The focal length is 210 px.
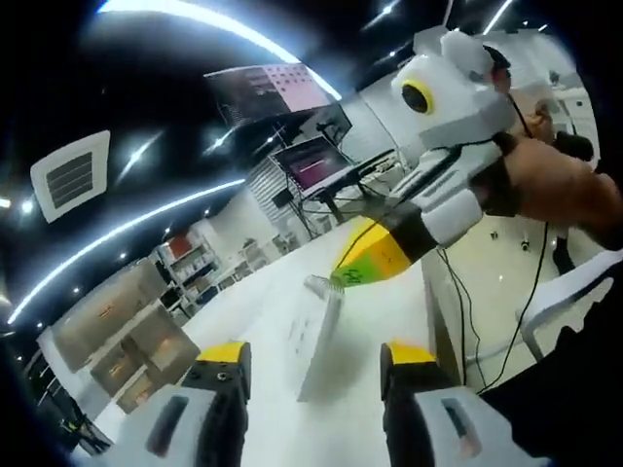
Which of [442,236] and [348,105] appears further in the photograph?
[348,105]

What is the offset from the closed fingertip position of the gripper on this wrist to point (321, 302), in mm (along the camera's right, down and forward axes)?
(7, -14, 7)

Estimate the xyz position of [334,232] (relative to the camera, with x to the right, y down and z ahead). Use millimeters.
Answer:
(62, -47, 673)

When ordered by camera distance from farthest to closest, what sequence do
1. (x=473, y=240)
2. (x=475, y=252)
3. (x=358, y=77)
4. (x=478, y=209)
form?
(x=358, y=77), (x=473, y=240), (x=475, y=252), (x=478, y=209)

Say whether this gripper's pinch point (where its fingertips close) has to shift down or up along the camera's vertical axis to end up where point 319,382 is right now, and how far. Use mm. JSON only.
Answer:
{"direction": "down", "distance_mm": 61}

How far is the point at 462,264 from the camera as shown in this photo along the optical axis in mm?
1143

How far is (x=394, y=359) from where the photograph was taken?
0.082 metres

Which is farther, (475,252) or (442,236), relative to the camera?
(475,252)

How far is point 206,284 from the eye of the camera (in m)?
4.902

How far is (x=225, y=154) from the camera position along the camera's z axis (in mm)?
3682

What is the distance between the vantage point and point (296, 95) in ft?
2.563

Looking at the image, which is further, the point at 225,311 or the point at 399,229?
the point at 225,311

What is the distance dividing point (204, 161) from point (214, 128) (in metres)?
0.855

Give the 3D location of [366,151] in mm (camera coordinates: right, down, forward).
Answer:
(1188, -2217, 4327)

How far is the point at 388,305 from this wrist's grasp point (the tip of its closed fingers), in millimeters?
94

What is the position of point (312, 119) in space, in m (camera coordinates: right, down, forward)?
(-0.065, -3.194, 4.452)

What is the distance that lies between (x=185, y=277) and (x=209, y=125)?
148.11 inches

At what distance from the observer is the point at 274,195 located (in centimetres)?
538.3

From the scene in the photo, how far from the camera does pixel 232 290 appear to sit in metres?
0.899

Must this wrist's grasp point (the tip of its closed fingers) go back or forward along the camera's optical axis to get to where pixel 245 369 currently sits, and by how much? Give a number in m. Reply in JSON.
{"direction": "back", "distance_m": 0.036}

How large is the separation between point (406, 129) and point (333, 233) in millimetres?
4490

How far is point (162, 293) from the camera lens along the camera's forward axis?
239 millimetres

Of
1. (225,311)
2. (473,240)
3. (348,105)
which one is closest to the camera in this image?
(225,311)

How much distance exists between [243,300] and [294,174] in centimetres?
51.2

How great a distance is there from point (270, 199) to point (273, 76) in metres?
4.878

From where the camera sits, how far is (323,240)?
64.7cm

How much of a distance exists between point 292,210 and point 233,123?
4.815 meters
